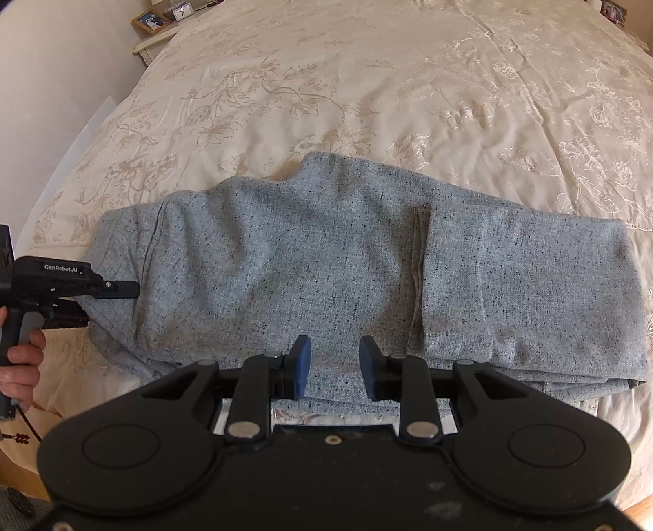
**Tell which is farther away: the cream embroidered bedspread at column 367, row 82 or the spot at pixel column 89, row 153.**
the spot at pixel column 89, row 153

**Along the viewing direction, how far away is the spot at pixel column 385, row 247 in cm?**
26.0 cm

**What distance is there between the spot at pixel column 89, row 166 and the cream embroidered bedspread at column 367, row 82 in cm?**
52.2 cm

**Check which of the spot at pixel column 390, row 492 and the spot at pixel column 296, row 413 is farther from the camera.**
the spot at pixel column 296, row 413

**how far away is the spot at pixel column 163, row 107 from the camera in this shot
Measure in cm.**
44.7 cm

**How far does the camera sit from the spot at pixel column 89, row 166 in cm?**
41.5 cm

